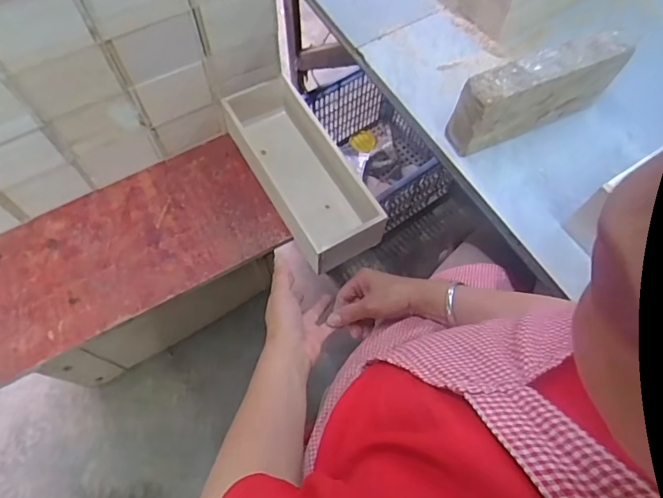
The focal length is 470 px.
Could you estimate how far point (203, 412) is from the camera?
1.131 meters

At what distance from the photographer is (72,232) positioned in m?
0.790

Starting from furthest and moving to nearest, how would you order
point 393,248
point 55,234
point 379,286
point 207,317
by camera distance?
1. point 393,248
2. point 207,317
3. point 55,234
4. point 379,286

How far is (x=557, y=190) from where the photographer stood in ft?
1.894

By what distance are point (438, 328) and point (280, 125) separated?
51.6 centimetres

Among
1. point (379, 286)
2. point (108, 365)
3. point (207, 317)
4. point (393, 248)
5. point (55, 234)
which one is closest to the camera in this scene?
point (379, 286)

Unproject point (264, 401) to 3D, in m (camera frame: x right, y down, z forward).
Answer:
(-0.063, 0.143, 0.437)

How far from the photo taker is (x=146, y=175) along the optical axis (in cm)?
84.1

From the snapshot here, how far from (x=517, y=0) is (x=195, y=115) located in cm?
52.9

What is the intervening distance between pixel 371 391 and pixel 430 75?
510mm

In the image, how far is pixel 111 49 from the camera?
629 millimetres

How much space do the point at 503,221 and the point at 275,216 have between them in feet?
1.309

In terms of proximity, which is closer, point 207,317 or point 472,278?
point 472,278

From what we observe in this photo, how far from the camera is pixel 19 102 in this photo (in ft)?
2.023

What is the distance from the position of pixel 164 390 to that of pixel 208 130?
63.9 cm

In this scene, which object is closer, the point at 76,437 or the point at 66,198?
the point at 66,198

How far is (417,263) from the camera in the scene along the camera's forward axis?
1.260m

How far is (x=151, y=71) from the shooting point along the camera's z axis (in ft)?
2.271

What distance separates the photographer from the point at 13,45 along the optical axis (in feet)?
1.824

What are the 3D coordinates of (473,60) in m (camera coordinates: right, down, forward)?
(0.202, -0.267, 0.660)

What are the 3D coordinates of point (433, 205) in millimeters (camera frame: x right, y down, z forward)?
(293, -125, 1331)

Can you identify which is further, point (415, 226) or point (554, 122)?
point (415, 226)

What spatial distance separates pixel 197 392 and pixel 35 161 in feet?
2.163
